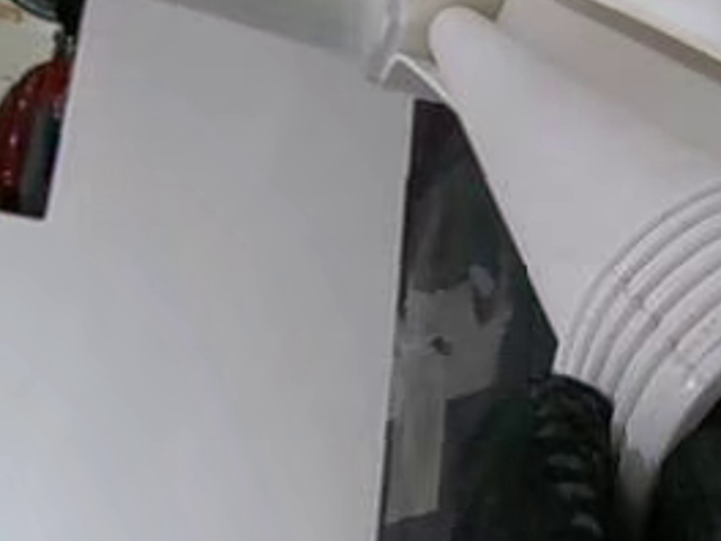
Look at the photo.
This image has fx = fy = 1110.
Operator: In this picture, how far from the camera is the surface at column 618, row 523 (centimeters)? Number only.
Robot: 7.7
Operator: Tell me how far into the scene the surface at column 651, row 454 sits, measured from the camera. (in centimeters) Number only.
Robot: 7.8
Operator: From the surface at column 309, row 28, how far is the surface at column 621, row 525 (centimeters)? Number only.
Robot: 43.3
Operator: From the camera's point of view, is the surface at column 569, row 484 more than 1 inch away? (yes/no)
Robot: Yes
